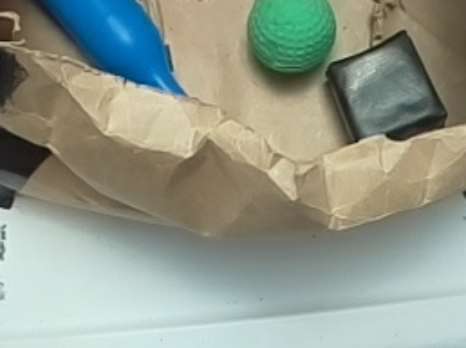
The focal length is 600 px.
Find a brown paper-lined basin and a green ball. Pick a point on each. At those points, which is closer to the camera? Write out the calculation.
Brown paper-lined basin: pixel (194, 166), depth ≈ 18.8 cm
Green ball: pixel (293, 26), depth ≈ 26.1 cm
Compare the depths: 18.8 < 26.1
Closer to the camera: brown paper-lined basin
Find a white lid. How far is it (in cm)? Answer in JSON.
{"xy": [248, 302], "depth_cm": 28.8}
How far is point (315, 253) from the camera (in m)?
0.29
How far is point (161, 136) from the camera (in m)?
0.18
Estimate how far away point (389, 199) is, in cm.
18.8
